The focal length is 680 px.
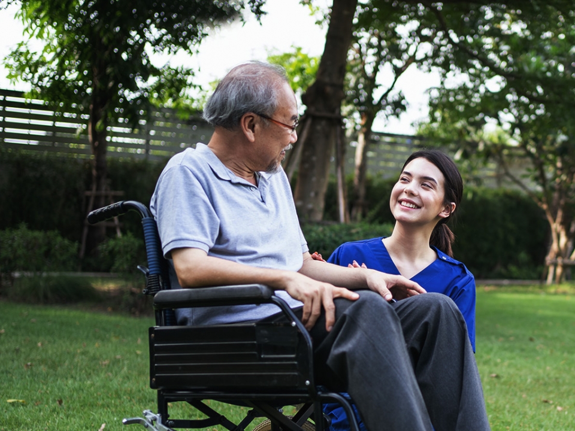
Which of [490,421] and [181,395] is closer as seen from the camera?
[181,395]

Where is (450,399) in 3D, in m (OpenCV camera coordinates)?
(0.45, 0.51, 1.85)

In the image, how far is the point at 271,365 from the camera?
1.76m

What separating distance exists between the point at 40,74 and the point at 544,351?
23.7ft

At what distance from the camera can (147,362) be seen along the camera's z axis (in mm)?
4865

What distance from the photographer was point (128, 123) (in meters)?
8.34

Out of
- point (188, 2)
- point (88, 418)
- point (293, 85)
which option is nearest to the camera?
point (88, 418)

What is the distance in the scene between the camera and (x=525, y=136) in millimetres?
11499

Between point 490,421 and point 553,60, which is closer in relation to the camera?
point 490,421

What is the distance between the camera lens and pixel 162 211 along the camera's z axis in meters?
1.94

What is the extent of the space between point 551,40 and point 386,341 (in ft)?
30.4

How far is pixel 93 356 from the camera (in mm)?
4920

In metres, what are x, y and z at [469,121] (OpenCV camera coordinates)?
(3.08, -1.60, 11.38)

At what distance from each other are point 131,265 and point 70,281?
1.29 meters

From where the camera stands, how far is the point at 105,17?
7.22 metres

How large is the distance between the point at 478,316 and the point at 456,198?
5.91 meters

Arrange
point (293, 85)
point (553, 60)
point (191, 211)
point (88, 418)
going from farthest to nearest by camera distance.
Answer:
point (293, 85)
point (553, 60)
point (88, 418)
point (191, 211)

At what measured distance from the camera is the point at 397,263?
2709mm

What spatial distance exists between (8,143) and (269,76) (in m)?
10.0

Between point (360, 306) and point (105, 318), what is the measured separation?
18.5 feet

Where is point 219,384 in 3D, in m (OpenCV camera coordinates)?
(-0.18, 0.45, 1.83)

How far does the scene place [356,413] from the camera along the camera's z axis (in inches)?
94.9

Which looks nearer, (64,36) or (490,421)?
(490,421)
